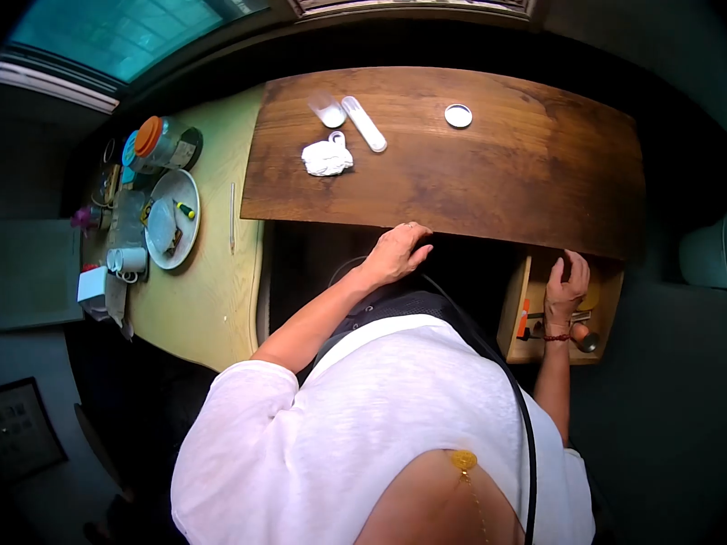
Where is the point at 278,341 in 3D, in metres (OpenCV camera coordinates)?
(-0.118, 0.095, 0.370)

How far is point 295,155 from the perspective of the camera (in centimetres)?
52.2

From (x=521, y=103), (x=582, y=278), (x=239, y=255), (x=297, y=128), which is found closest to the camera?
(x=582, y=278)

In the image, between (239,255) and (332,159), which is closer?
(332,159)

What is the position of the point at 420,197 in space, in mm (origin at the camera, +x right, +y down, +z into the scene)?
(99, -130, 469)

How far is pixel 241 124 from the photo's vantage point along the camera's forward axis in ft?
2.266

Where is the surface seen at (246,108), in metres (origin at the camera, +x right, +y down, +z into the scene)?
(-0.381, -0.526, 0.730)

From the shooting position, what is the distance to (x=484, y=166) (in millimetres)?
439

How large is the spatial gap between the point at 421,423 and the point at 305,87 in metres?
0.630

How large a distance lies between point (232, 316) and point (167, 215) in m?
0.359

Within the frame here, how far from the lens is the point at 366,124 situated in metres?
0.477

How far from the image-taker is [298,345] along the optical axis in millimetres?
373

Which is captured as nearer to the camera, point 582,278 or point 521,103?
point 582,278

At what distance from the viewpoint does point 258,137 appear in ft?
1.778

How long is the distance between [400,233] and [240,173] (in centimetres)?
50.7

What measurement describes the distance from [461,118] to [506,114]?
0.093 meters

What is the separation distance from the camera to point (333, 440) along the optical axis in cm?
17.0

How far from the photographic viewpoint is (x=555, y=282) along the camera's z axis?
0.367 meters

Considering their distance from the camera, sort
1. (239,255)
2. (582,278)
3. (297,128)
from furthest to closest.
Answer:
(239,255) > (297,128) > (582,278)

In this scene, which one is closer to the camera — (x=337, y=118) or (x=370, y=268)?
(x=370, y=268)

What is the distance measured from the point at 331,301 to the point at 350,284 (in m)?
0.037

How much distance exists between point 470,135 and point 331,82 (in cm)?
31.1

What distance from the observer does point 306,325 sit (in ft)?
1.248
